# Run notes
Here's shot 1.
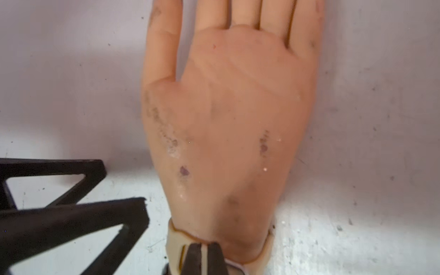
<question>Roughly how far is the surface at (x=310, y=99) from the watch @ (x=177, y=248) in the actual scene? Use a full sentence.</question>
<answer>The segment joining the surface at (x=310, y=99) and the watch @ (x=177, y=248) has a length of 94 mm.</answer>
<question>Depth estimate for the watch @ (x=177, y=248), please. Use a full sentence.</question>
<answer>Seen from the camera, the watch @ (x=177, y=248) lies at a depth of 121 mm.</answer>
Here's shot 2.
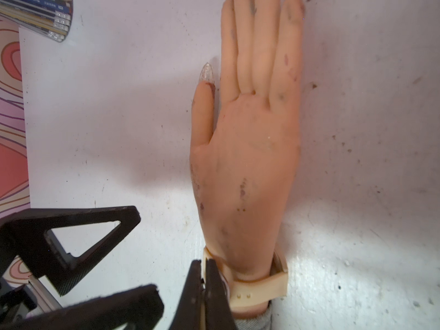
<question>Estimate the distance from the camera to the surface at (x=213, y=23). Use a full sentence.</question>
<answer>The surface at (x=213, y=23) appears at a camera distance of 157 mm.</answer>
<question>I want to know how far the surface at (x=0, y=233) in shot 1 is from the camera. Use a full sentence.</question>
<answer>The surface at (x=0, y=233) in shot 1 sits 86 mm from the camera.</answer>
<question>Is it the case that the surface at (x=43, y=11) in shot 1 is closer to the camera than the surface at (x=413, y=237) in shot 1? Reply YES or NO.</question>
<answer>NO</answer>
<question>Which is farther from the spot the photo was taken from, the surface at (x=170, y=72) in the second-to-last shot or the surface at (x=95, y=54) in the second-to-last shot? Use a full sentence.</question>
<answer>For the surface at (x=170, y=72) in the second-to-last shot versus the surface at (x=95, y=54) in the second-to-last shot, the deeper object is the surface at (x=95, y=54) in the second-to-last shot.</answer>
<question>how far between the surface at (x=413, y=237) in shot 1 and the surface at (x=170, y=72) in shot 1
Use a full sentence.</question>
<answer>The segment joining the surface at (x=413, y=237) in shot 1 and the surface at (x=170, y=72) in shot 1 has a length of 145 mm.</answer>
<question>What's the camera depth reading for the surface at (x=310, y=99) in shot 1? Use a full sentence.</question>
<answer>The surface at (x=310, y=99) in shot 1 is at a depth of 113 mm.</answer>
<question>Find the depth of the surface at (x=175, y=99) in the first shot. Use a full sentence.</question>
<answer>Looking through the camera, the surface at (x=175, y=99) in the first shot is about 121 mm away.</answer>
